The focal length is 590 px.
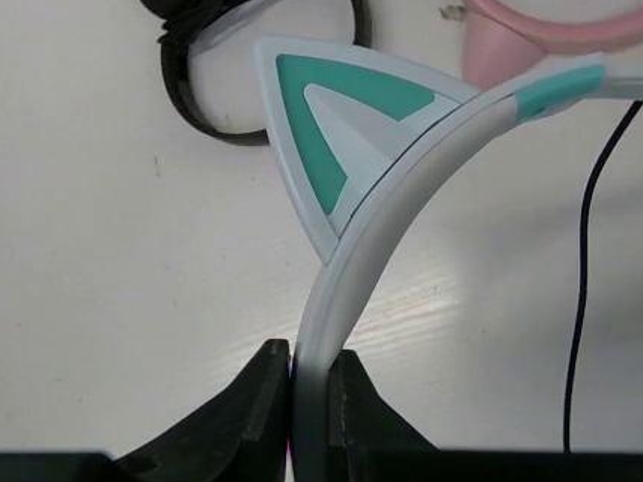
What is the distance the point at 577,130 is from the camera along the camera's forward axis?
0.359m

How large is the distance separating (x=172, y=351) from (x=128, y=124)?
174 mm

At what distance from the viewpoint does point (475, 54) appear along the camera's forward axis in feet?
1.213

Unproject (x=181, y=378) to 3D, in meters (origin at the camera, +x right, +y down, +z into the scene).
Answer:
(-0.100, 0.099, 0.420)

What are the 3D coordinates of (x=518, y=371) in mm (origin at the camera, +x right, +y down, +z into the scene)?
(120, 79, 352)

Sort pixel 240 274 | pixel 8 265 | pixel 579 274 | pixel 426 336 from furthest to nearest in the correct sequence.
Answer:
pixel 8 265, pixel 240 274, pixel 426 336, pixel 579 274

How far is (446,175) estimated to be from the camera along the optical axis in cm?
13.3

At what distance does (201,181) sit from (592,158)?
261 millimetres

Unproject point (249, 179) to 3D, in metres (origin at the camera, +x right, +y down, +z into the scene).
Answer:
(-0.050, -0.042, 0.421)

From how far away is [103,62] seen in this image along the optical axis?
0.470 metres

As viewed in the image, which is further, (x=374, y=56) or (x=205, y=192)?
(x=205, y=192)

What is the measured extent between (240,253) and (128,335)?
0.350 feet

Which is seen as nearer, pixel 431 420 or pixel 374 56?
pixel 374 56

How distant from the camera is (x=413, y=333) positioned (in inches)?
14.74

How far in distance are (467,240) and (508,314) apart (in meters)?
0.052

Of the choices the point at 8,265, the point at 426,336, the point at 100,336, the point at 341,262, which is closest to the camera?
the point at 341,262

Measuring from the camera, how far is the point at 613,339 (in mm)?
339

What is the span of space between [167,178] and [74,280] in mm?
109

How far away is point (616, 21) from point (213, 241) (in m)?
0.286

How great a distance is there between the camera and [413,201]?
0.425 ft

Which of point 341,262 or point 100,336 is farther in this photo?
point 100,336

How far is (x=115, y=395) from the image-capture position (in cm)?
43.4

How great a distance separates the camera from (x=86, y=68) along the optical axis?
1.555ft
